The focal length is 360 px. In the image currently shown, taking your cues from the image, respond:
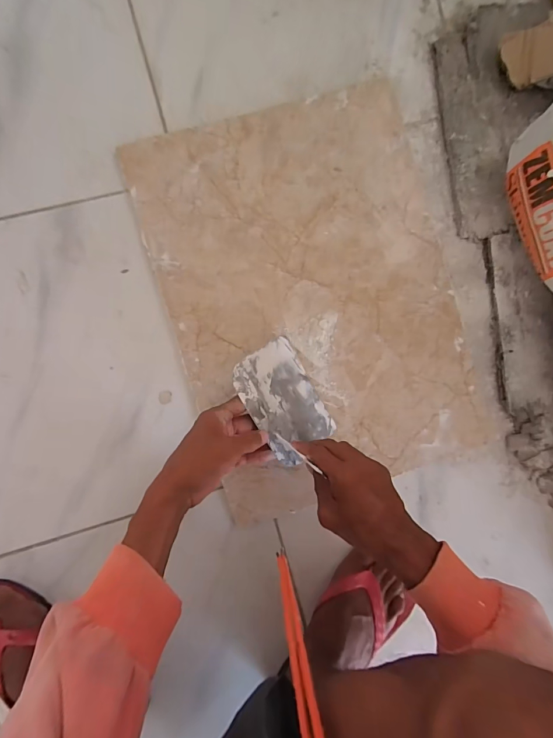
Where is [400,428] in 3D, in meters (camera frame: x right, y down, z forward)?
(0.164, 0.078, 0.479)

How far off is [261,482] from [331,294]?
260mm

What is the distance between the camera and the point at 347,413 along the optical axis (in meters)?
0.473

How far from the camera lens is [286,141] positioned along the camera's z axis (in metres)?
0.463

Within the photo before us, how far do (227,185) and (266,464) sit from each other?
1.181 feet

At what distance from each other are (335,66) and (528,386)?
1.620 feet

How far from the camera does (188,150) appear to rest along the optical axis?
45.4 cm

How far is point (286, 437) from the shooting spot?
43.4 cm

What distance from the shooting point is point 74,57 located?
17.67 inches

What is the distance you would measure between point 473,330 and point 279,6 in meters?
0.494

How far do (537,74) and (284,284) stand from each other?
1.389 feet

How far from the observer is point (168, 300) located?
452 mm

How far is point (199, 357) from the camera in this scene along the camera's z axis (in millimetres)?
458

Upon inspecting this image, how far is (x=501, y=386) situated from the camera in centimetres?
48.7

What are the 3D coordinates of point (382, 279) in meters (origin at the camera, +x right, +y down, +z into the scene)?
(0.139, -0.116, 0.474)

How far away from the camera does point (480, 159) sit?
48.1cm

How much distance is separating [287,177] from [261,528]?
0.454m

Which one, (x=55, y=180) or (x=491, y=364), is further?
(x=491, y=364)

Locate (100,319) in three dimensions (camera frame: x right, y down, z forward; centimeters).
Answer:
(-22.0, -6.2, 45.3)
